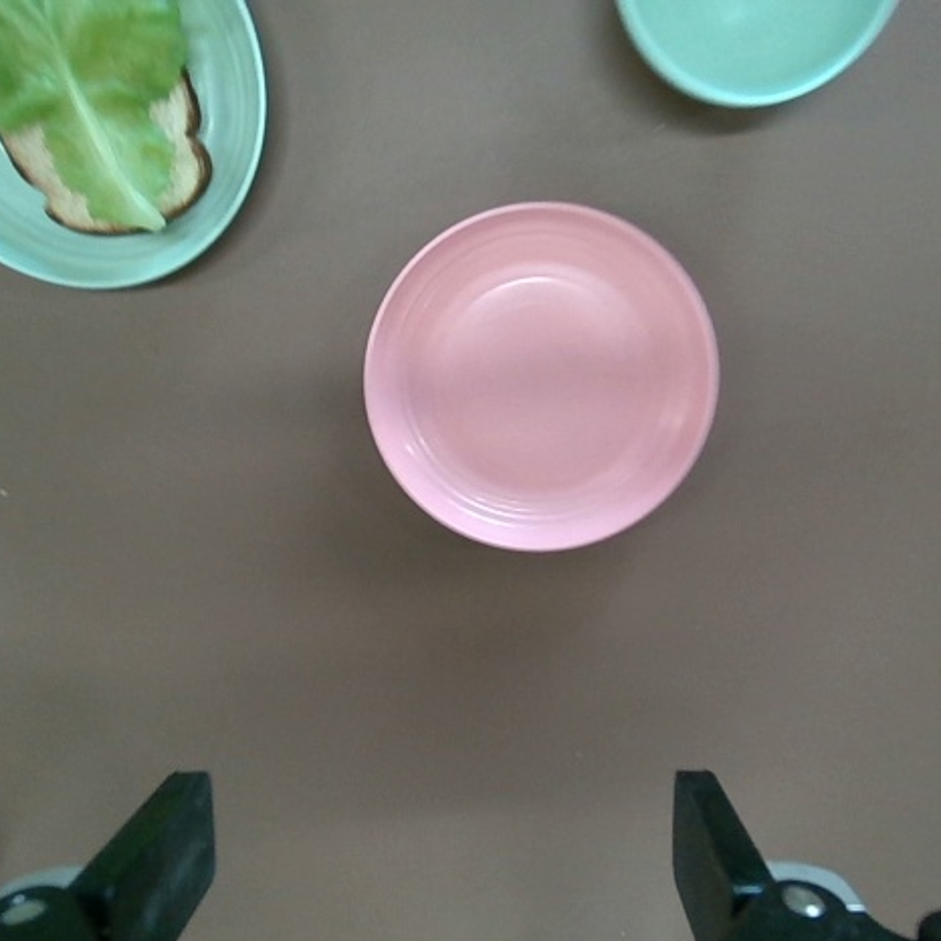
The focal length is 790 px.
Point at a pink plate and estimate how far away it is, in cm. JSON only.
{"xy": [540, 372], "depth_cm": 45.4}
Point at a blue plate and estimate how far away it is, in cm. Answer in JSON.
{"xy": [727, 51], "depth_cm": 39.9}
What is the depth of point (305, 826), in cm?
56.2
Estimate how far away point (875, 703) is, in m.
0.532
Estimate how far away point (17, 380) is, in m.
0.462
